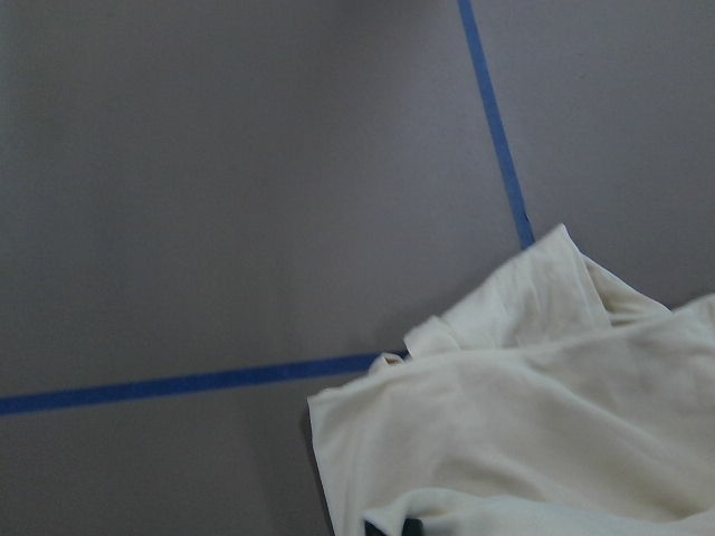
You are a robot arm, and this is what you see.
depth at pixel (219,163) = 36 centimeters
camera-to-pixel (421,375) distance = 30 centimeters
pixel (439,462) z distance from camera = 29 centimeters
